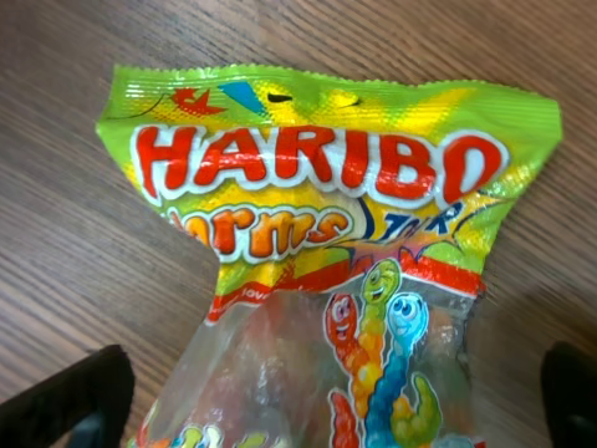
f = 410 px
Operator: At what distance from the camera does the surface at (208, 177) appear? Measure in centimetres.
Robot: 11.3cm
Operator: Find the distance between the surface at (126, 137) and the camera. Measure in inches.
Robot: 4.7in
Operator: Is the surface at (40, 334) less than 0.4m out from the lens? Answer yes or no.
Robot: yes
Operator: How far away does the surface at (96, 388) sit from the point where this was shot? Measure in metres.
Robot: 0.084m
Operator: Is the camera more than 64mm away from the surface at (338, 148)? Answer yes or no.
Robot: yes
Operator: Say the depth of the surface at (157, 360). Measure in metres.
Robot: 0.184m
